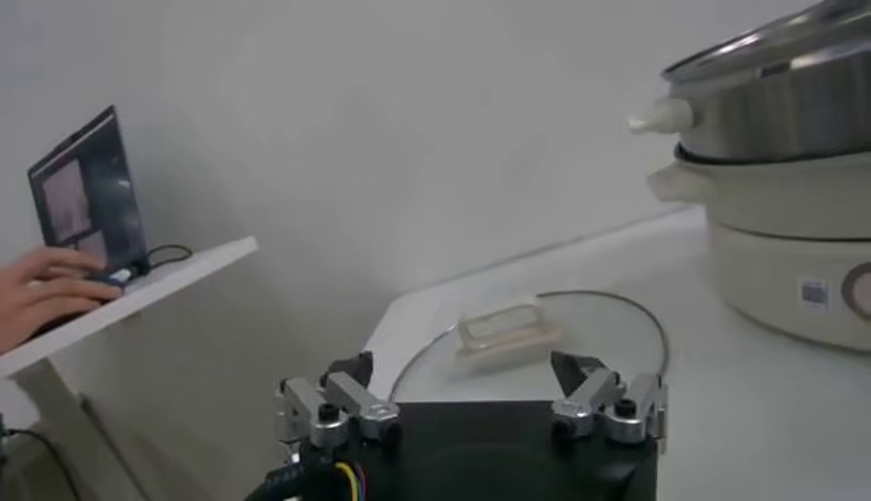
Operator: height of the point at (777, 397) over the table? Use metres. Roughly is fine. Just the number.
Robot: 0.00
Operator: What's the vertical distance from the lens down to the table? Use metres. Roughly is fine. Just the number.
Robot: 0.25
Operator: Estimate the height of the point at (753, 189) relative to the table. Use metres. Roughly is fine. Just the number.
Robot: 0.13
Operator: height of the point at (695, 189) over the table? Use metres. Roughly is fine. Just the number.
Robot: 0.13
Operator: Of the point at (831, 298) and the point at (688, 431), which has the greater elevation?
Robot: point at (831, 298)
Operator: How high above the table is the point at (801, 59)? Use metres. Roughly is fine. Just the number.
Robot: 0.21
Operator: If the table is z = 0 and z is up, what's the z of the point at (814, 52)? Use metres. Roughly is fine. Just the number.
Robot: 0.21
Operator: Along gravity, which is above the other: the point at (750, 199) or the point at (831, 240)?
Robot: point at (750, 199)
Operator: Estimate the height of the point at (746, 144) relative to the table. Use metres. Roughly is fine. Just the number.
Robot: 0.16
